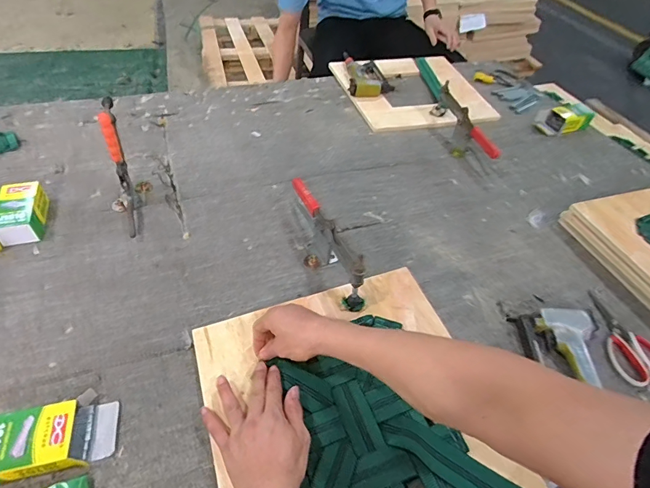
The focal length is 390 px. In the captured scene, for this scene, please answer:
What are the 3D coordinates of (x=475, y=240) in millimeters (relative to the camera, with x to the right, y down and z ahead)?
(322, -7, 826)

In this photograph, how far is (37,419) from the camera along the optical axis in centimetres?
49.8

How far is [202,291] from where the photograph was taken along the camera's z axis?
0.688 metres

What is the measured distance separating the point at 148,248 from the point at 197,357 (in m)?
0.263

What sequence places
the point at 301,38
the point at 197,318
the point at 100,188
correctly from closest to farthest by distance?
the point at 197,318 < the point at 100,188 < the point at 301,38

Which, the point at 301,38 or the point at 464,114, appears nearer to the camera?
the point at 464,114

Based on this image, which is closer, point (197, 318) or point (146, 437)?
point (146, 437)

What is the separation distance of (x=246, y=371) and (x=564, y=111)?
1151 mm

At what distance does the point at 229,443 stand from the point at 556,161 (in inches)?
40.69

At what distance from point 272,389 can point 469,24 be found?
2.444m

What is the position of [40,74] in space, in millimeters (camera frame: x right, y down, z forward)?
(-1544, -918, 2096)

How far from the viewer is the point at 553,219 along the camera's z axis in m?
0.872

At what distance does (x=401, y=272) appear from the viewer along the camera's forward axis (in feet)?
2.407

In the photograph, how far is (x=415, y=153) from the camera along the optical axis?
1015 millimetres

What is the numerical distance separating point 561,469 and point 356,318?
0.387m

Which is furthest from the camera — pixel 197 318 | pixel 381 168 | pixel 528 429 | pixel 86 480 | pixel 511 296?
pixel 381 168

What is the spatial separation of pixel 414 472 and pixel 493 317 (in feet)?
1.034

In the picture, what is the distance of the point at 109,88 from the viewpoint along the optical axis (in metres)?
2.074

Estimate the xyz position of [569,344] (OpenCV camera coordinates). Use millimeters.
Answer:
(407, 167, 642)

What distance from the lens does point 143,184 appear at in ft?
2.790

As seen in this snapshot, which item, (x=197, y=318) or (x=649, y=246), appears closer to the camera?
(x=197, y=318)

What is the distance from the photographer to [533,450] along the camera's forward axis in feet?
1.096

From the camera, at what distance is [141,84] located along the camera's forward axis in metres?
2.136
